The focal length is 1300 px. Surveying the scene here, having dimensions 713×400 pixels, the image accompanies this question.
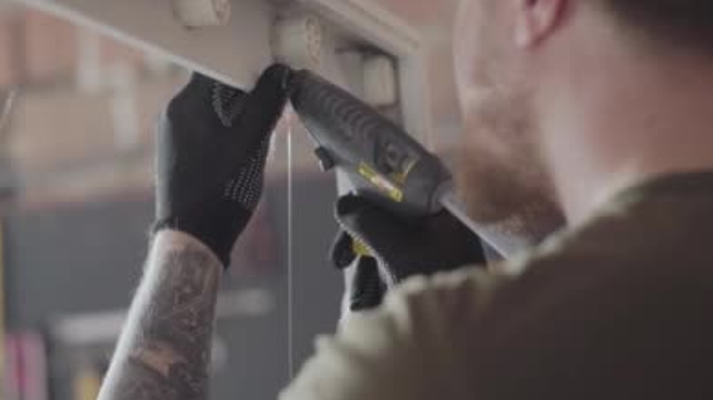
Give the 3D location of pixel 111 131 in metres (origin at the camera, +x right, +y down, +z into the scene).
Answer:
(-0.41, -0.11, 2.15)

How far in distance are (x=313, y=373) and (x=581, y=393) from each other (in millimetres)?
124

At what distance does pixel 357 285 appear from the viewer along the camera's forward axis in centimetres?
106

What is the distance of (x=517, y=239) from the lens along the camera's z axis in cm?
96

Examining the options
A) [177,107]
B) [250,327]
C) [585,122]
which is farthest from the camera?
[250,327]

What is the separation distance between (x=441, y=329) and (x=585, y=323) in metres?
0.06

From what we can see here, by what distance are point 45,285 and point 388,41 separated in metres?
1.08

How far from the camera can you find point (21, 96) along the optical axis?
7.17ft

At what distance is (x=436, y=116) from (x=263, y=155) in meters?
1.03

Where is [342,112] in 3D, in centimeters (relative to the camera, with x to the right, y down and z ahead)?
(-1, -6, 92)

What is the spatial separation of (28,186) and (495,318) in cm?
173

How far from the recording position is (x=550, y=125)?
0.74 metres

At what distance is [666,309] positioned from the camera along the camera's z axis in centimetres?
58

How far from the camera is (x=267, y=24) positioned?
0.95 metres

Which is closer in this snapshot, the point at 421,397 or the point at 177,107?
the point at 421,397

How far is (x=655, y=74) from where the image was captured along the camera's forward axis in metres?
0.69

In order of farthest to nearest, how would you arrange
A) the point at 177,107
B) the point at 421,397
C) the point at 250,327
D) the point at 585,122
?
the point at 250,327 → the point at 177,107 → the point at 585,122 → the point at 421,397

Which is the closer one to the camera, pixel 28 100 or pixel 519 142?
pixel 519 142

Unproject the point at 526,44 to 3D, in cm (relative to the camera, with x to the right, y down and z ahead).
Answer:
(10, -9, 74)

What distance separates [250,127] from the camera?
928 mm

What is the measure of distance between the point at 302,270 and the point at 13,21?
801 mm

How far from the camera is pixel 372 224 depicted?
97cm

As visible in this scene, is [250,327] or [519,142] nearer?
[519,142]
